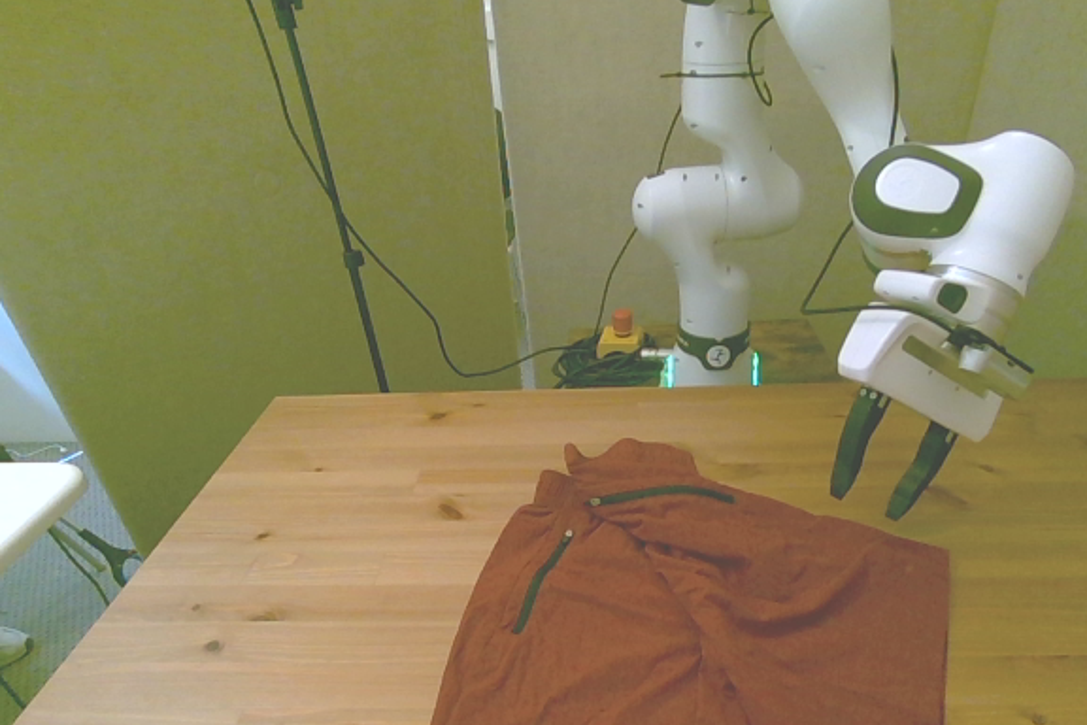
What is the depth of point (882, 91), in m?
0.764
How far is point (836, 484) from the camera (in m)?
0.667
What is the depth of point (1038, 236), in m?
0.621
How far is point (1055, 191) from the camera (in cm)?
61.6
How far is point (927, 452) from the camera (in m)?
0.701
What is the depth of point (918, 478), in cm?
70.2
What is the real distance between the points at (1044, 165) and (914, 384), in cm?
20.6
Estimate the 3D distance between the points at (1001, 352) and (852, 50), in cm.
33.0
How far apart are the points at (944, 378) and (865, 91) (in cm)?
32.5
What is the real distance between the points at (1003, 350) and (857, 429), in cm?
18.2
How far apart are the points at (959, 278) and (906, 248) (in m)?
0.067
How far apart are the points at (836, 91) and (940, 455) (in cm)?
39.1
